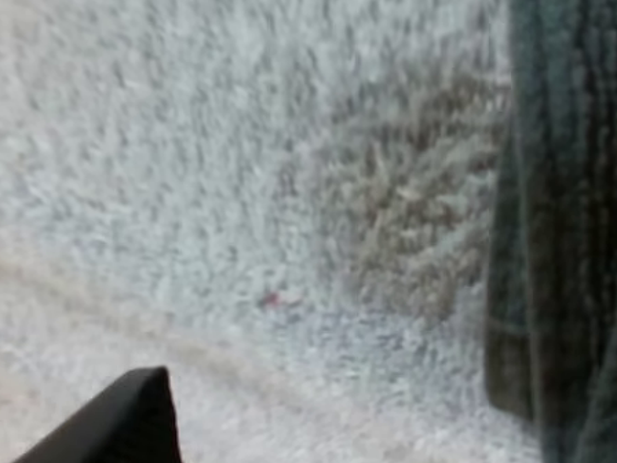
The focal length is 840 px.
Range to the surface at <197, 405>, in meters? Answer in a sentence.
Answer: The camera's distance to the surface at <197, 405> comes out to 0.193 metres.
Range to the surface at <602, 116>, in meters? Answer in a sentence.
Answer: The camera's distance to the surface at <602, 116> comes out to 0.116 metres.
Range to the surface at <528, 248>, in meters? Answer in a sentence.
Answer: The camera's distance to the surface at <528, 248> comes out to 0.128 metres.
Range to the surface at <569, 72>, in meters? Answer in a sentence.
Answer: The camera's distance to the surface at <569, 72> comes out to 0.117 metres.
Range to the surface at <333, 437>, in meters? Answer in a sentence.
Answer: The camera's distance to the surface at <333, 437> comes out to 0.172 metres.
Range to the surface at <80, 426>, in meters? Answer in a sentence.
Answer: The camera's distance to the surface at <80, 426> comes out to 0.091 metres.
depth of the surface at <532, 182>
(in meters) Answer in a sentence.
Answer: The distance between the lens and the surface at <532, 182> is 0.124 metres.
